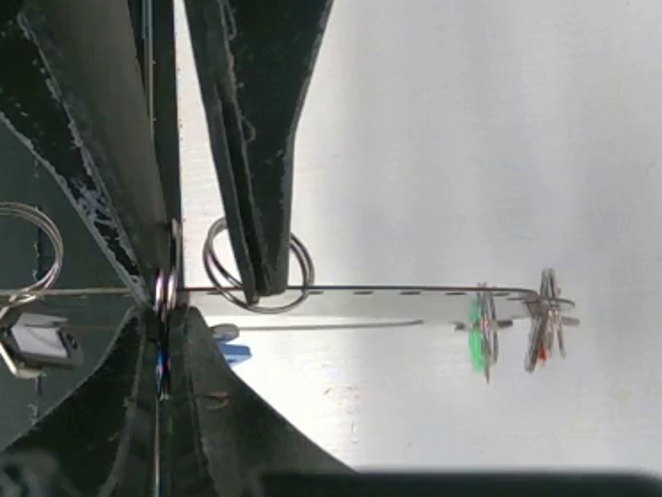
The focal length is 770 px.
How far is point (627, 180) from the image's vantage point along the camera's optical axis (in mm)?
349

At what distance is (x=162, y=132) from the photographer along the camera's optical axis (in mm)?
402

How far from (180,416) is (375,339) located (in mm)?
274

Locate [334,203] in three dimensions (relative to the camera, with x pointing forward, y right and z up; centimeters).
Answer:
(37.4, 0.0, 2.2)

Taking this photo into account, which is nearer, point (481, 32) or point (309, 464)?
point (309, 464)

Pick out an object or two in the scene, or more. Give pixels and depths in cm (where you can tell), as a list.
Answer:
- green tag [481,327]: 35.4 cm
- black tag [36,343]

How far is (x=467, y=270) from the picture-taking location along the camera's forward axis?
35.8 centimetres

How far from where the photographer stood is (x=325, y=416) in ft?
1.188

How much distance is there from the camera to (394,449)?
0.355 meters

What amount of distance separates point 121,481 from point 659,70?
33.7cm

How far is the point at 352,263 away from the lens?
36.9 centimetres

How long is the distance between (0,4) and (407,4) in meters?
0.320

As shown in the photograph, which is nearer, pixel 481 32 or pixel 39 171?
pixel 481 32

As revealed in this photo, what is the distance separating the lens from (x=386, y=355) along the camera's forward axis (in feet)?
1.182

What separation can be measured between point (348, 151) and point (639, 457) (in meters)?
0.176

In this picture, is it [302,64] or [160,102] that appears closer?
[302,64]

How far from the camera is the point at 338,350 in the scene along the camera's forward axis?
1.198 ft

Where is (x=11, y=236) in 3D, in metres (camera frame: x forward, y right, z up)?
(0.409, -0.180, 0.006)
